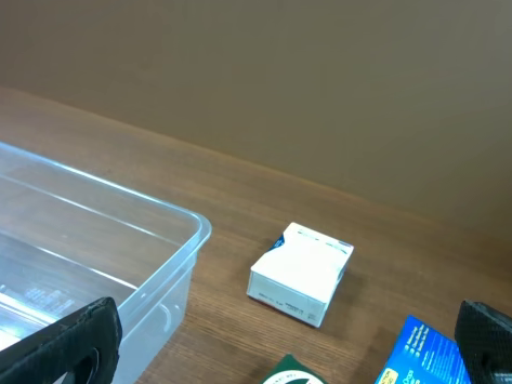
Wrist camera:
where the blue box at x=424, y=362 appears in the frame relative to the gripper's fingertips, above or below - below
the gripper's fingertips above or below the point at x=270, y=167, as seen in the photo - below
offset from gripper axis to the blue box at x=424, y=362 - right: 103 millimeters, then down: 177 millimeters
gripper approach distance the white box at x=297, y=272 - 208 millimeters
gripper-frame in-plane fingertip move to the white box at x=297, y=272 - left: 2 millimeters, then down: 148 millimeters
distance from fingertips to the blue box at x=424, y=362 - 242 millimeters
